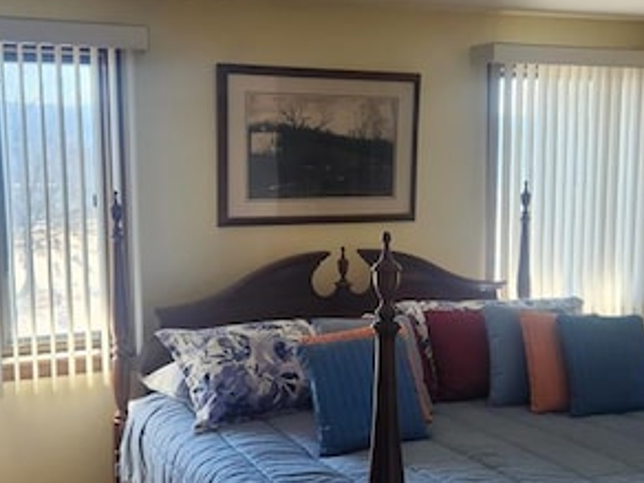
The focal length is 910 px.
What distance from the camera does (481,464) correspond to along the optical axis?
8.67 feet

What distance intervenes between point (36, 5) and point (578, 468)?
253cm

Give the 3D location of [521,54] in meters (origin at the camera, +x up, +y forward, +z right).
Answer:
(0.85, 4.18, 0.91)

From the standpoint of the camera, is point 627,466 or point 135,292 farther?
point 135,292

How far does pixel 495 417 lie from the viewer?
3124 mm

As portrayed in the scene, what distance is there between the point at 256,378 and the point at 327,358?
0.35 m

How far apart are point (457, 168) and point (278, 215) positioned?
91 cm

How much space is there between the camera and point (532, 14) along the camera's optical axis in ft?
14.1

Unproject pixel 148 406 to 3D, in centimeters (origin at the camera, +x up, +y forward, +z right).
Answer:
(-61, 335, -64)

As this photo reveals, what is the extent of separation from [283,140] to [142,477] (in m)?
1.51

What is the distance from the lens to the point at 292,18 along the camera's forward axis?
3883 mm

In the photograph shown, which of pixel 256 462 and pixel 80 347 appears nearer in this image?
pixel 256 462

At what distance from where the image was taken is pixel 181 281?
3777 millimetres

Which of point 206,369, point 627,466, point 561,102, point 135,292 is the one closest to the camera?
point 627,466

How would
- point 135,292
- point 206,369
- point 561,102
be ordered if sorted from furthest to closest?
point 561,102, point 135,292, point 206,369

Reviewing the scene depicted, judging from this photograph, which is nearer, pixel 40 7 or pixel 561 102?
pixel 40 7

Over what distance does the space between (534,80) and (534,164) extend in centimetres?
39

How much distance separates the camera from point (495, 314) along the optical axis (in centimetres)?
348

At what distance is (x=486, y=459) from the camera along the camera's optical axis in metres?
2.68

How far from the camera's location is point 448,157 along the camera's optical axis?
4.22m

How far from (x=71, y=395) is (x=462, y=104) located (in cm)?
215

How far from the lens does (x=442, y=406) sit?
3.29 metres

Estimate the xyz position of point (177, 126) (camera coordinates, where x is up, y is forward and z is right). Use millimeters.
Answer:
(459, 3715, -581)
